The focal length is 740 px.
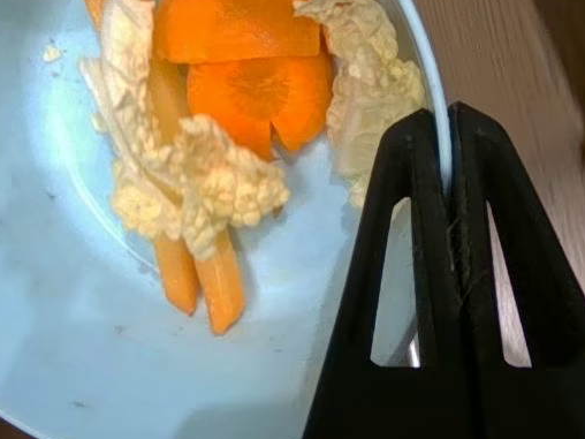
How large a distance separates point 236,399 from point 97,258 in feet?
0.208

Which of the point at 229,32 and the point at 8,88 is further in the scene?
the point at 8,88

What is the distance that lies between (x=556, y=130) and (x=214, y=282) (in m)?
0.460

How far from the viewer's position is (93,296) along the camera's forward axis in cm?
22.0

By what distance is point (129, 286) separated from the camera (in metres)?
0.223

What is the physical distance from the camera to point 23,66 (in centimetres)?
21.9

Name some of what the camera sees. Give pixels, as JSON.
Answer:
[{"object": "dish", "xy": [105, 113]}]

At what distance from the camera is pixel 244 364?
7.98 inches

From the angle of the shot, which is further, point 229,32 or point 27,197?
point 27,197

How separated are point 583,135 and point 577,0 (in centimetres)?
12.8

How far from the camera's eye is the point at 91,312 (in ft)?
0.710

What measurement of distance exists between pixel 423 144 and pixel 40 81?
0.137 meters

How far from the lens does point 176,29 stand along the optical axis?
0.187 m

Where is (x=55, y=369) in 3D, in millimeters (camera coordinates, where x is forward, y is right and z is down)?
(201, -60, 38)

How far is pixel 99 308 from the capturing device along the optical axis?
0.715ft

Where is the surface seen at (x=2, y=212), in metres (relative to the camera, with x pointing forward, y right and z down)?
(0.219, -0.081, -0.003)

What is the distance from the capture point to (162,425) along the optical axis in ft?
0.623
